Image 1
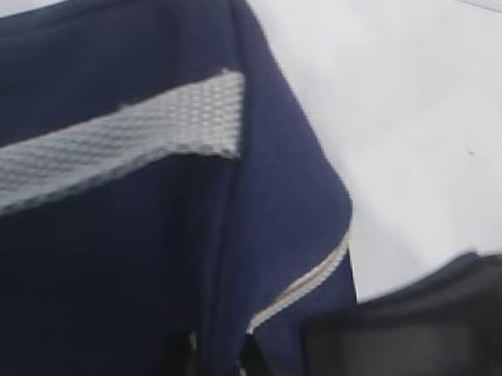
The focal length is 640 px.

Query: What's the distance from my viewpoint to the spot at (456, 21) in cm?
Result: In camera coordinates, the spot at (456, 21) has a depth of 68.5 cm.
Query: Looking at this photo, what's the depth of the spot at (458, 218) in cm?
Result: Seen from the camera, the spot at (458, 218) lies at a depth of 57.2 cm.
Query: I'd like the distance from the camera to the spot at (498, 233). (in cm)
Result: The spot at (498, 233) lies at roughly 60.2 cm from the camera.
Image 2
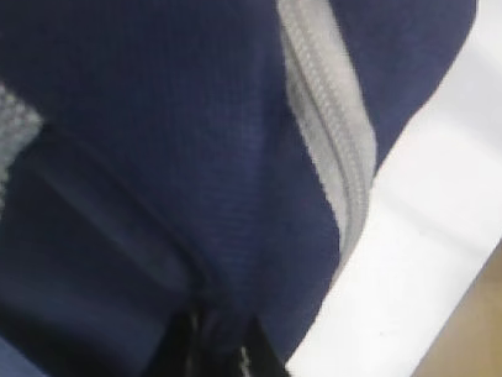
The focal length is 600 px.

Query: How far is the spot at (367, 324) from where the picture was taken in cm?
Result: The spot at (367, 324) sits 33.2 cm from the camera.
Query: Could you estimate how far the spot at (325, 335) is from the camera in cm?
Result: The distance between the lens and the spot at (325, 335) is 32.1 cm.
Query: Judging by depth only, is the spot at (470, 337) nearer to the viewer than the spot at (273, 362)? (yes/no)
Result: no
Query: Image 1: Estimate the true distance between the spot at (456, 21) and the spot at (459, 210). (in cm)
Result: As the crow flies, the spot at (456, 21) to the spot at (459, 210) is 21.8 cm.
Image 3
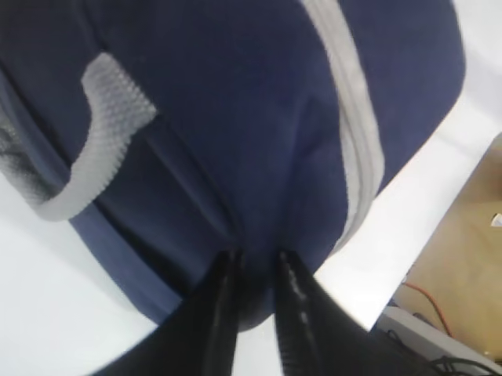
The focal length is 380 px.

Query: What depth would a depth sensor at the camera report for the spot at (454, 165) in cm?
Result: The depth of the spot at (454, 165) is 36.0 cm.
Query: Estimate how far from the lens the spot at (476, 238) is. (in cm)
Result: Along the camera's viewing axis, the spot at (476, 238) is 121.3 cm out.
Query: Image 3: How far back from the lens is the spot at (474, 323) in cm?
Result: The spot at (474, 323) has a depth from the camera of 115.9 cm.
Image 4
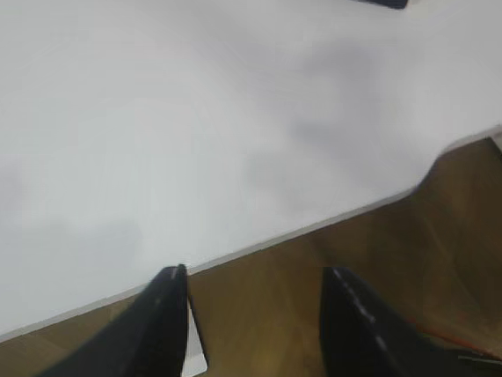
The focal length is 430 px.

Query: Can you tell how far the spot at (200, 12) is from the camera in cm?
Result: The spot at (200, 12) lies at roughly 39.9 cm from the camera.
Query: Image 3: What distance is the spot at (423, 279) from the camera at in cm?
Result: The camera sees the spot at (423, 279) at a depth of 114.7 cm.
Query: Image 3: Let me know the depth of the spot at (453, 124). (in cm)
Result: The spot at (453, 124) is at a depth of 37.0 cm.
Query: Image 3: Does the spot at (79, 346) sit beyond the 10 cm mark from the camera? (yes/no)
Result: yes
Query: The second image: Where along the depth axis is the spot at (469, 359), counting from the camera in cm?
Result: The spot at (469, 359) appears at a camera distance of 123.1 cm.
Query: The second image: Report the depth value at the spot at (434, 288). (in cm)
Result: Relative to the camera, the spot at (434, 288) sits at a depth of 35.5 cm.
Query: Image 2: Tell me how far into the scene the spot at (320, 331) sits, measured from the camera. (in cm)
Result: The range from the camera to the spot at (320, 331) is 32.0 cm.
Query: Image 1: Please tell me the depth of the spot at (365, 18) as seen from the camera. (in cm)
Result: The camera sees the spot at (365, 18) at a depth of 58.7 cm.
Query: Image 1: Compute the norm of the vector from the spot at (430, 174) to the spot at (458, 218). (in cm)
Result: The spot at (430, 174) and the spot at (458, 218) are 4.4 cm apart.
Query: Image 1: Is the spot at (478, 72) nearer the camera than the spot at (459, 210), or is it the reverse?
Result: Comparing the spot at (478, 72) and the spot at (459, 210), the smaller distance from the camera belongs to the spot at (459, 210).
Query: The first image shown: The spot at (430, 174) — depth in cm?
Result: The spot at (430, 174) lies at roughly 56.9 cm from the camera.
